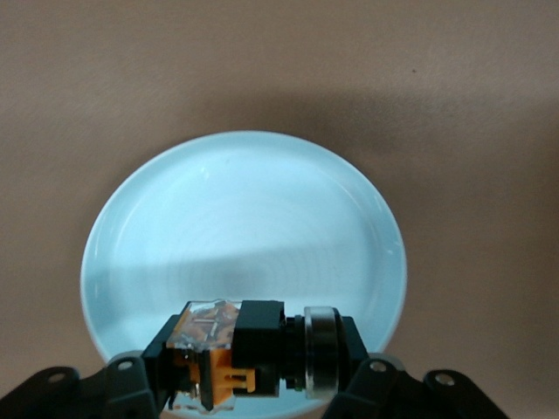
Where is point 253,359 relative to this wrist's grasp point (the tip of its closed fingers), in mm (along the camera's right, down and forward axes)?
(0, -11, -46)

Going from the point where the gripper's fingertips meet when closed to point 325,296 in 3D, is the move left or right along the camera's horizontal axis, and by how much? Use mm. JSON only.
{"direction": "right", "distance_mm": 38}

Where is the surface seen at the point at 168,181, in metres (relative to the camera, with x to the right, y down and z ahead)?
(-0.062, -0.017, 0.182)

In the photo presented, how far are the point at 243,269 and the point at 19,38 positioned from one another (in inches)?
6.46

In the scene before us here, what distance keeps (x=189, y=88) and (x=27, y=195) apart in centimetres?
10.7

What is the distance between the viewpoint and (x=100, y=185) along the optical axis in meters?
0.188

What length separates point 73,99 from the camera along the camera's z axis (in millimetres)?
175

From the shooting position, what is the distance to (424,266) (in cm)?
23.0

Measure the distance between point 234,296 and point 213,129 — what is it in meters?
0.101

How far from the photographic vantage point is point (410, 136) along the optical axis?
203 millimetres

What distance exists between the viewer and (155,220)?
191 millimetres

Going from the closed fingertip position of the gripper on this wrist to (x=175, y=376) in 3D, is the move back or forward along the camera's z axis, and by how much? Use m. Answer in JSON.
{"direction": "back", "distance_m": 0.042}

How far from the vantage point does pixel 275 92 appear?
18.6cm

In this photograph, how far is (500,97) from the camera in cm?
20.3

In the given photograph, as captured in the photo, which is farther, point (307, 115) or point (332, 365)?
point (307, 115)

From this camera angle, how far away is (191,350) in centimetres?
11.8

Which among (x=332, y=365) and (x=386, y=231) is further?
(x=386, y=231)

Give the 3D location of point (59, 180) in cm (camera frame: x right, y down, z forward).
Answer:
(-12.2, -1.8, 18.5)

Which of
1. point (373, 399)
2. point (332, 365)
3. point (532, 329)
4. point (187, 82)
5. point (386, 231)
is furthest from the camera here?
point (532, 329)

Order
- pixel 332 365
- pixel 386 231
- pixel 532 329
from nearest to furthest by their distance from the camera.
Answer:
pixel 332 365 < pixel 386 231 < pixel 532 329

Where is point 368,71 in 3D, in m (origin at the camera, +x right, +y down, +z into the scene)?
(0.048, -0.080, 0.189)

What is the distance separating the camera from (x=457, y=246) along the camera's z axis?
0.751 ft

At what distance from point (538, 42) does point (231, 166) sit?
0.193 meters

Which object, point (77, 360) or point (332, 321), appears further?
point (77, 360)

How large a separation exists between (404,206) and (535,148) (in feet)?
0.305

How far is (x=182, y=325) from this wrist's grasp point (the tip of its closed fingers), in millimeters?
47

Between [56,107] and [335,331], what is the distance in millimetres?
176
